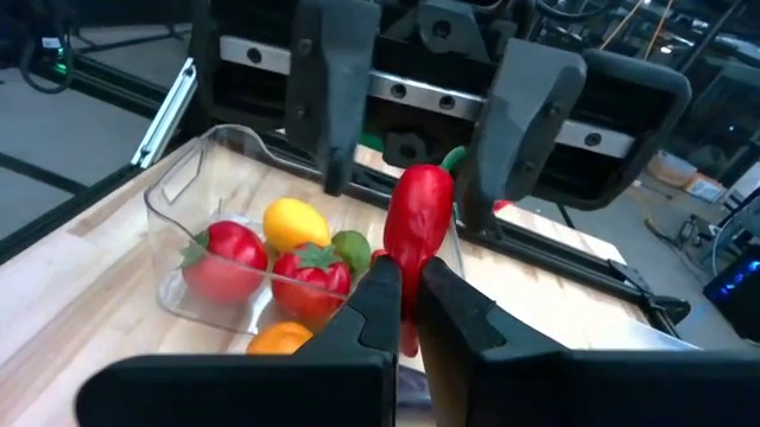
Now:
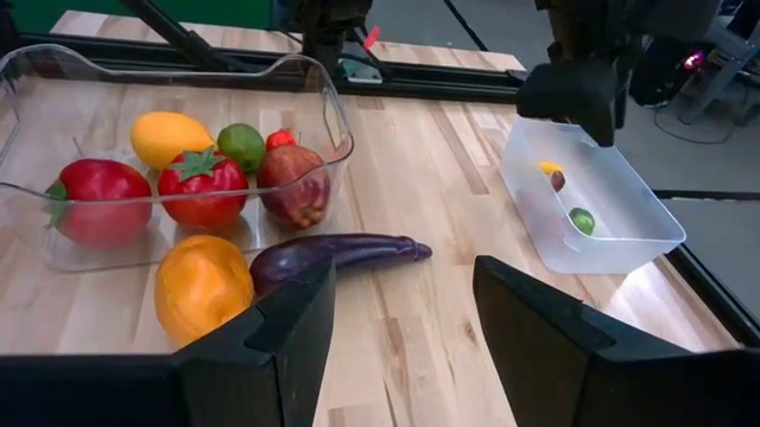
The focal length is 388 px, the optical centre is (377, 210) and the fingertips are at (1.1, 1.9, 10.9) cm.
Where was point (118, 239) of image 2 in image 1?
[223, 298]
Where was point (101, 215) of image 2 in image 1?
[221, 272]
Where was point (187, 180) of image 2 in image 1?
[303, 269]
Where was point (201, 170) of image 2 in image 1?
[319, 263]
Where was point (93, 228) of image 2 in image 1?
[209, 281]
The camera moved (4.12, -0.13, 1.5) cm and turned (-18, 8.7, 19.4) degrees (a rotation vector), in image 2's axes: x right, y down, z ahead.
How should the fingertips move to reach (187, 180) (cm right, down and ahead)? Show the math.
Match in image 1: (303, 269)
Lens distortion: small
With the camera's turn undone = (303, 269) rotated by (18, -8.7, -19.4) degrees = (245, 180)
Shift in x = 245 - 187 = 58 px
Pixels from centre = 245 - 377 = -132 px
Depth = (focal length * move right - pixels from centre * move ahead) / shift = (388 * 4.12 - (-132) * 1.5) / 58 = (1598.56 - (-198)) / 58 = 1796.56 / 58 = 31.0 cm
Right of the camera = (x - centre x) * depth / focal length = (187 - 377) * 31.0 / 388 = -15.2 cm
Down from the camera = (y - centre y) * depth / focal length = (180 - 210) * 31.0 / 388 = -2.4 cm
Offset = (right, down, depth) - fingertips = (-15.2, -2.4, 31.0) - (1.1, 1.9, 10.9) = (-16.3, -4.3, 20.1) cm
Between the fingers? no
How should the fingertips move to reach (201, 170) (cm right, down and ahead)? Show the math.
Match in image 1: (319, 263)
Lens distortion: small
With the camera's turn undone = (319, 263) rotated by (18, -8.7, -19.4) degrees = (259, 169)
Shift in x = 259 - 201 = 58 px
Pixels from centre = 259 - 377 = -118 px
Depth = (focal length * move right - pixels from centre * move ahead) / shift = (388 * 4.12 - (-118) * 1.5) / 58 = (1598.56 - (-177)) / 58 = 1775.56 / 58 = 30.6 cm
Right of the camera = (x - centre x) * depth / focal length = (201 - 377) * 30.6 / 388 = -13.9 cm
Down from the camera = (y - centre y) * depth / focal length = (170 - 210) * 30.6 / 388 = -3.2 cm
Offset = (right, down, depth) - fingertips = (-13.9, -3.2, 30.6) - (1.1, 1.9, 10.9) = (-15.0, -5.1, 19.7) cm
Between the fingers? no
